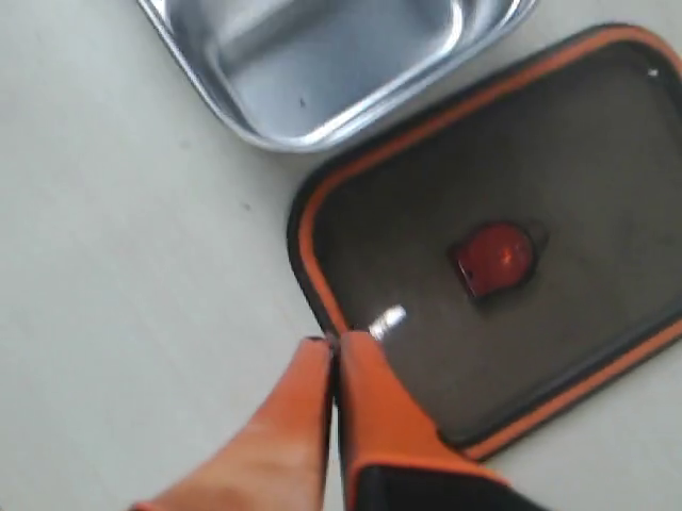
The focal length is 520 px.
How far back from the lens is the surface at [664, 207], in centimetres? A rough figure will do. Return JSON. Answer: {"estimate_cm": 27}
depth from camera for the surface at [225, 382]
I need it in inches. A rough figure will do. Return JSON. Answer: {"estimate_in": 10}
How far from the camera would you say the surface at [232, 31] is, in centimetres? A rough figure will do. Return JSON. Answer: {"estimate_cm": 24}
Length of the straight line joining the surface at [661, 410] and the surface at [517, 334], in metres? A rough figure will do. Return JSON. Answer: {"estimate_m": 0.08}
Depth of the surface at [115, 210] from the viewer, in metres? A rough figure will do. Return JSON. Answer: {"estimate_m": 0.25}
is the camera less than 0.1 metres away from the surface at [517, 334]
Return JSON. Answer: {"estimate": false}
